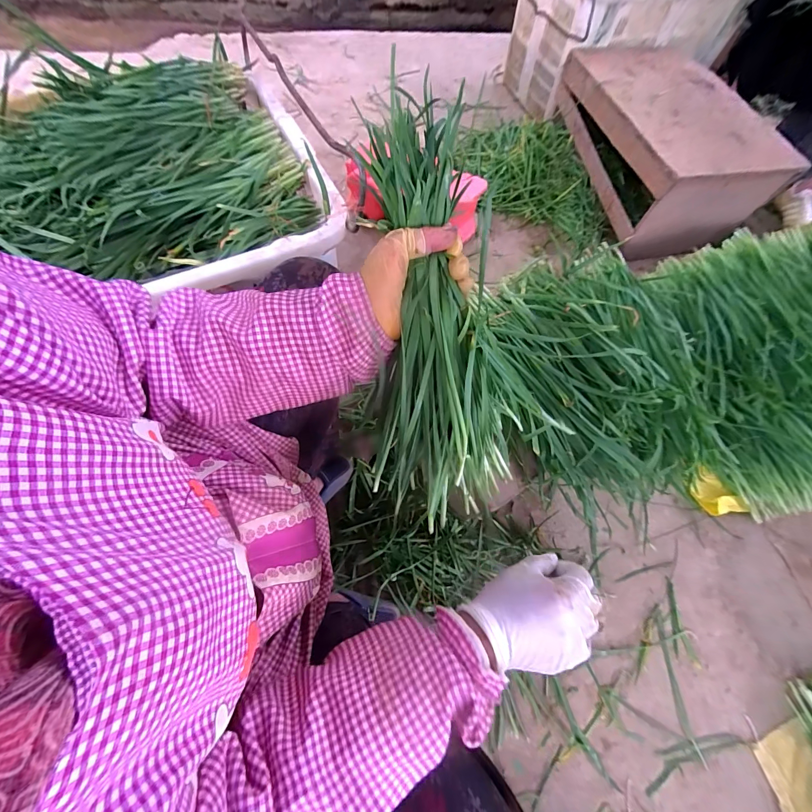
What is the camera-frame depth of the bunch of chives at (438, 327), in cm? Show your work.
Opposite edges: (424, 77), (436, 523)
Physical size parallel to the image plane ≈ 40.9 cm
Apparent size = √((436 - 424)² + (523 - 77)²) = 446 px
Focal length ≈ 350 px
Depth = focal length · physical size / apparent size = 350 · 40.9 / 446 = 32.1 cm
